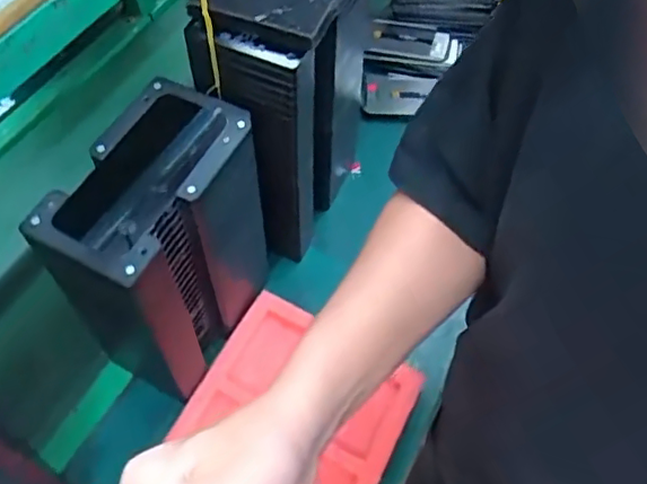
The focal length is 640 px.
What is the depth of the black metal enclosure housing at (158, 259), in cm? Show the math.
Edge pixels: (249, 114), (73, 308)
Actual size ≈ 26.4 cm
Size in pixels = √((249 - 73)² + (308 - 114)²) = 262 px
Distance from the camera = focal length × actual size / size in pixels = 640 × 26.4 / 262 = 64.5 cm
